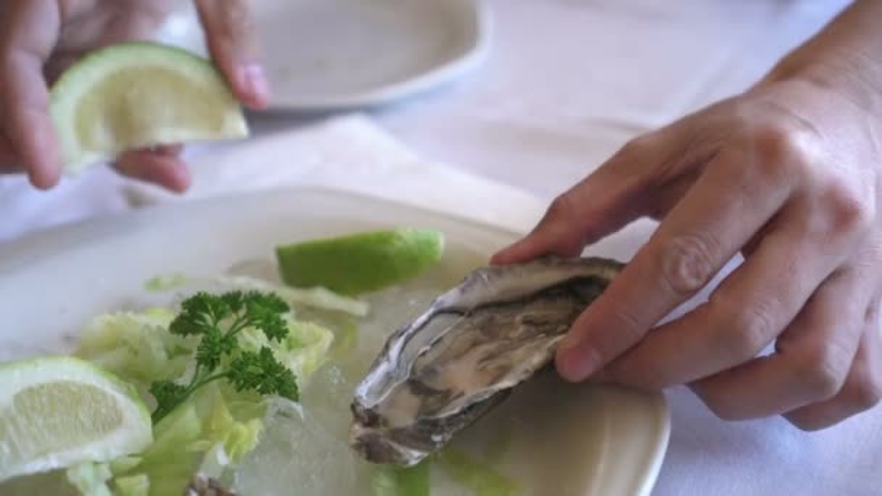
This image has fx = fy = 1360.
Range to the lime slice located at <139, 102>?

The lime slice located at <139, 102> sits about 17.0 in away.

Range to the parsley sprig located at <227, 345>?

The parsley sprig located at <227, 345> sits about 14.5 in away.

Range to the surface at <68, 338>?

The surface at <68, 338> sits about 16.2 in away.

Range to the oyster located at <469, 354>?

The oyster located at <469, 354> sits about 14.7 in away.

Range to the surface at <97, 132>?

The surface at <97, 132> sits about 17.0 in away.

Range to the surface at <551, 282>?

The surface at <551, 282> sits about 15.1 in away.

